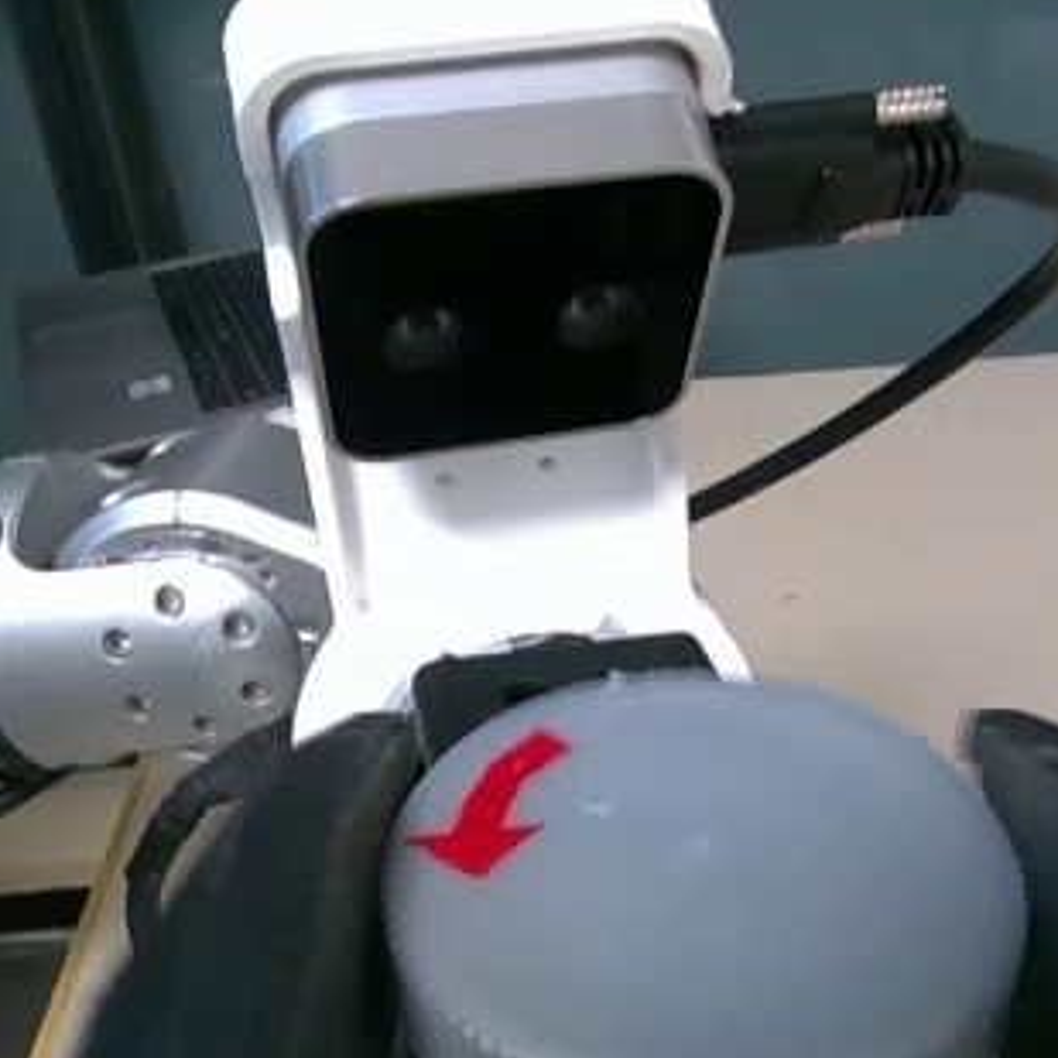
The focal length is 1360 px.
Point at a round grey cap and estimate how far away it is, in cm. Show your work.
Position in the image: (710, 919)
Edge pixels: (392, 938), (1022, 938)
Span in pixels = 1022 - 392 = 630 px
Actual span ≈ 4.6 cm
Depth = focal length · actual span / span in pixels = 1360 · 4.6 / 630 = 9.9 cm
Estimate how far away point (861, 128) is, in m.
0.162
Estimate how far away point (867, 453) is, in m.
0.639
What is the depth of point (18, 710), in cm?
24.0
